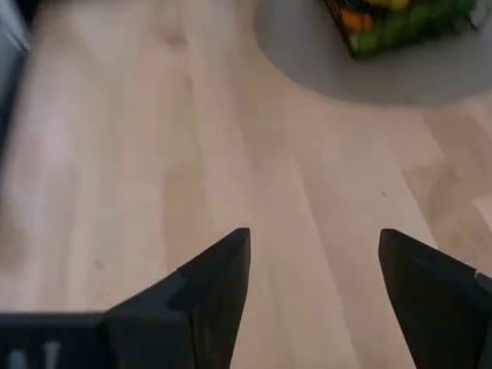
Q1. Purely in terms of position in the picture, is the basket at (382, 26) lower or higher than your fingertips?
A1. Higher

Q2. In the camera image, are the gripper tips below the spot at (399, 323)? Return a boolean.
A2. False

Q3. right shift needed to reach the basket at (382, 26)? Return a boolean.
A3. True

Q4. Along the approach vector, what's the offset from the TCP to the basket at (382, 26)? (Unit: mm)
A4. About 306 mm

